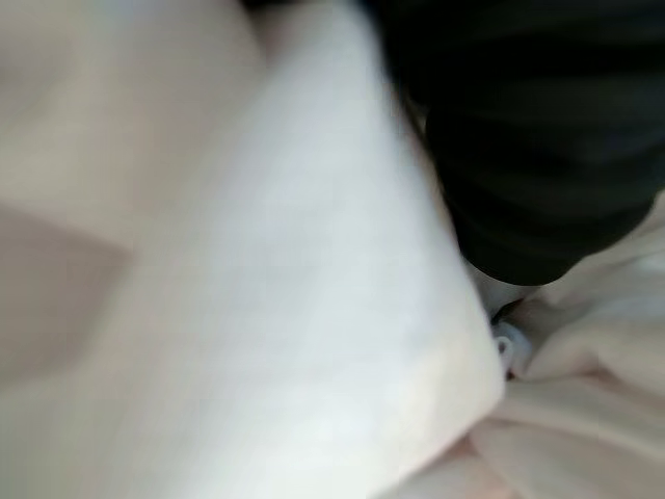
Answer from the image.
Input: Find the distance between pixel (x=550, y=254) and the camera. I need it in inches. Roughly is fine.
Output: 3 in from the camera.
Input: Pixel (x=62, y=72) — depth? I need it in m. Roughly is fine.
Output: 0.10 m or so.
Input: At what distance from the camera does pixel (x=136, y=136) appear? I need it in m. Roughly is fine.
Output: It's about 0.11 m away.
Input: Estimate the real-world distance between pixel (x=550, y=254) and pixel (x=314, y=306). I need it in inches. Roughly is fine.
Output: My estimate is 3 in.
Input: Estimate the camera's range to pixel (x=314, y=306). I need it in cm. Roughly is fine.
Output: I'd estimate 10 cm.
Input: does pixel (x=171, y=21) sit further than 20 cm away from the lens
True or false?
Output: False.
